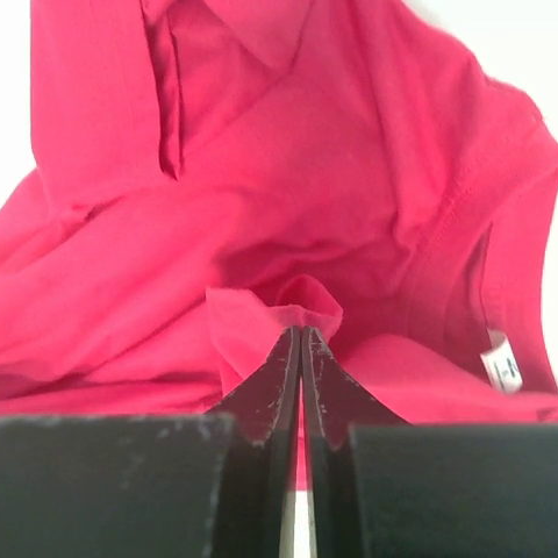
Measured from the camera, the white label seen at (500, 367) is 0.22 meters away.
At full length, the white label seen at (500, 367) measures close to 0.03 meters.
